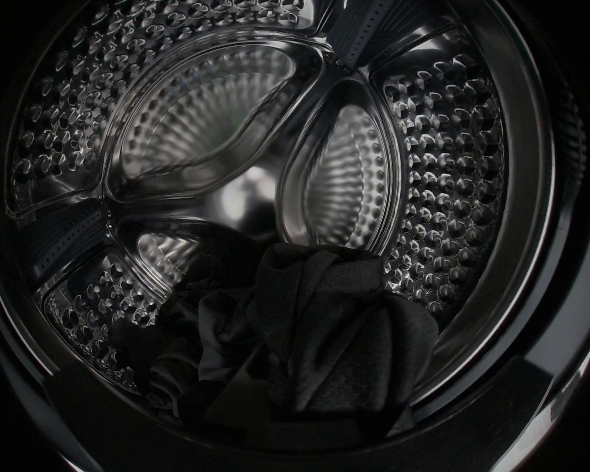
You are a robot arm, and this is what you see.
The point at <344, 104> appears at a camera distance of 18.3 cm.
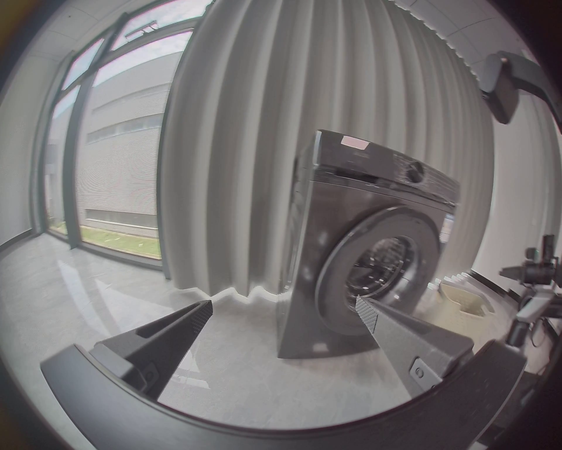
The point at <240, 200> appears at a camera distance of 72.3 cm.
